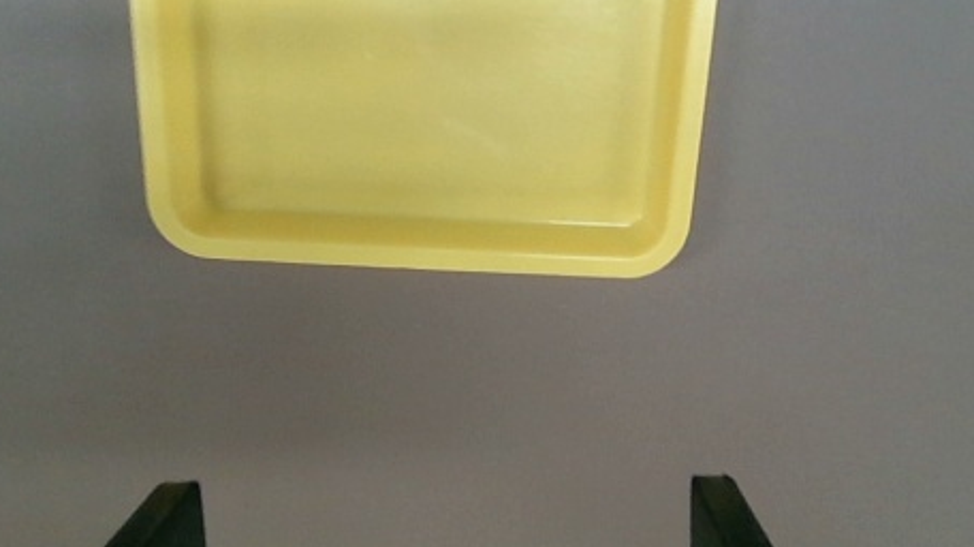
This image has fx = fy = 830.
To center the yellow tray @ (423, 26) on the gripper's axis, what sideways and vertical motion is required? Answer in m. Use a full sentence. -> The sideways and vertical offset from the gripper's axis to the yellow tray @ (423, 26) is 0.033 metres left and 0.119 metres up.
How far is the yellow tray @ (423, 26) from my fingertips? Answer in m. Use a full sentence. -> The distance separating the yellow tray @ (423, 26) from the fingertips is 0.371 metres.
